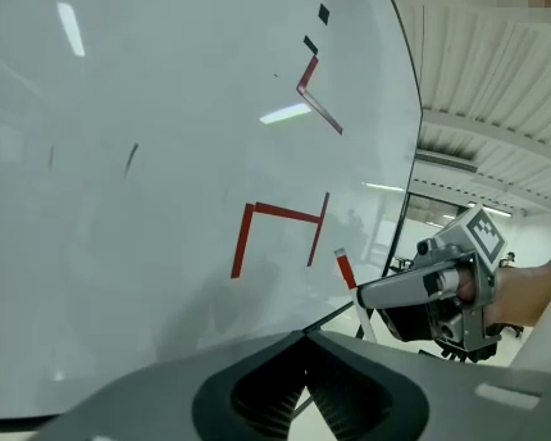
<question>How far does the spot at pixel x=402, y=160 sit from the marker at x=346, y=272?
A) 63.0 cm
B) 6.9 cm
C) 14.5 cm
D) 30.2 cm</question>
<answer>A</answer>
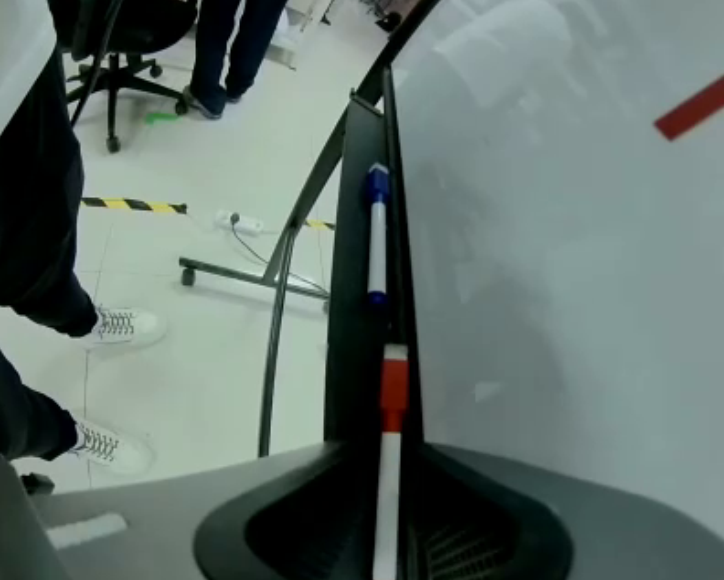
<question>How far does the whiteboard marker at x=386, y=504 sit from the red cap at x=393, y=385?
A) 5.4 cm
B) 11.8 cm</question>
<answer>A</answer>
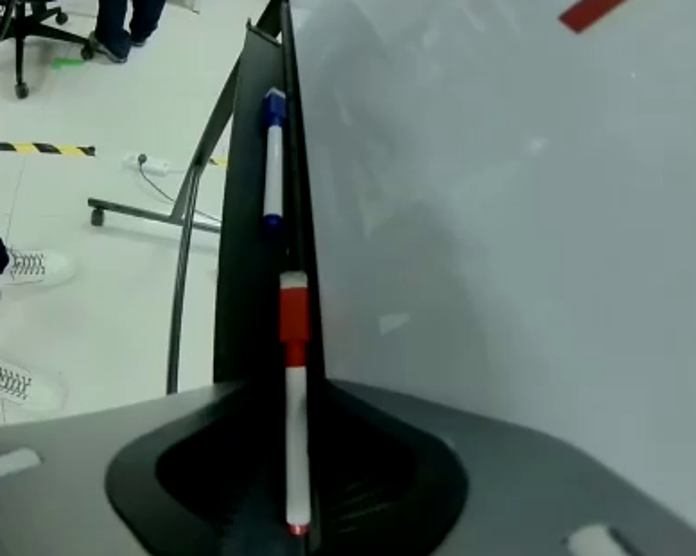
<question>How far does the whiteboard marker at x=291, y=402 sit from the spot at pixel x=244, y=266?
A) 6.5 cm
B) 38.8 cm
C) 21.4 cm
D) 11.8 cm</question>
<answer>A</answer>
